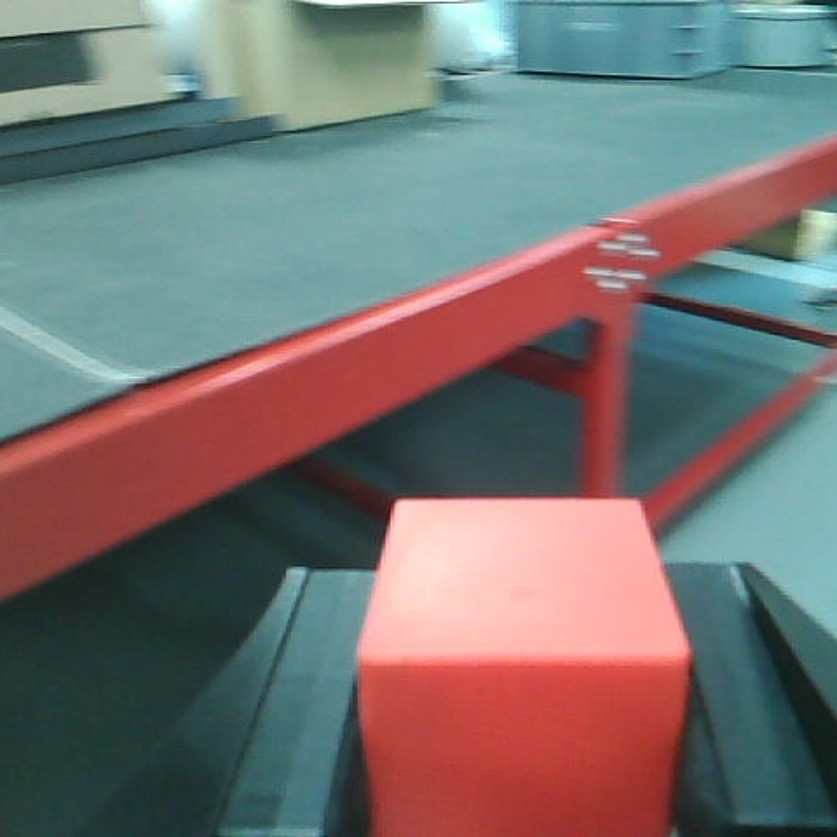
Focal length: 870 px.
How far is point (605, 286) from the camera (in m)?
1.033
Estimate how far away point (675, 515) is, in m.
1.910
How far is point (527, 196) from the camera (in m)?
1.084
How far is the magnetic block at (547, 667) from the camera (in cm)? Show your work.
Physical span: about 3.5 cm
Edge pixels: (360, 667), (691, 667)
Span in the image = 691 - 360 = 331 px
Depth = focal length * physical span / span in the image = 870 * 3.5 / 331 = 9.2 cm
